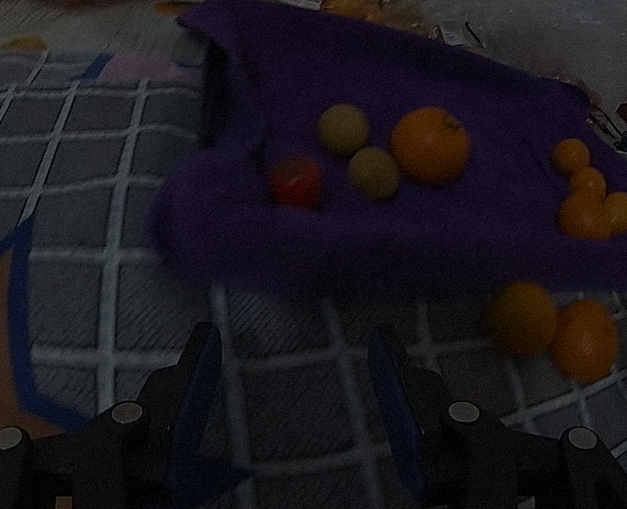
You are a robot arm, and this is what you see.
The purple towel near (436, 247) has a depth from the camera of 6.2 inches.
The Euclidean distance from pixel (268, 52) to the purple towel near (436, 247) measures 7.2 inches.
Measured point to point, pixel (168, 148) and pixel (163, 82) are 2.6 inches apart.
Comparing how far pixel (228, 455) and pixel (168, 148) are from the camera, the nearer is pixel (228, 455).
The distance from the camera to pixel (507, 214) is 9.1 inches.
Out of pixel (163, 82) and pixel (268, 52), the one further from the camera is pixel (268, 52).
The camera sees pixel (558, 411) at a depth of 6.3 inches.
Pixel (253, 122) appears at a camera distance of 7.6 inches.
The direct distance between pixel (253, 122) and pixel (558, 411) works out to 8.0 inches.
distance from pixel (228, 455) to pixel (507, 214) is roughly 8.0 inches
